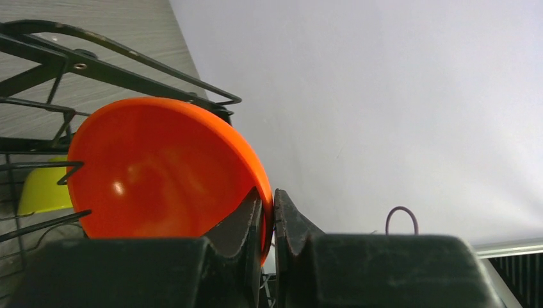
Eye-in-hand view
For pixel [396, 46] versus the glossy orange bowl at [161, 173], closer to the camera is the glossy orange bowl at [161, 173].
The distance between the lens and pixel [478, 80] is 69.4 centimetres.
Pixel [478, 86] is at a depth of 70.0 centimetres.
Seen from the camera, pixel [200, 207] lies at a depth of 17.6 centimetres.
Of the two, pixel [536, 117] and pixel [422, 225], the one nearest the camera is pixel [536, 117].
Pixel [424, 218] sits 87.2 centimetres from the camera.
Between pixel [536, 117] and the glossy orange bowl at [161, 173], the distance is 93.2 centimetres.
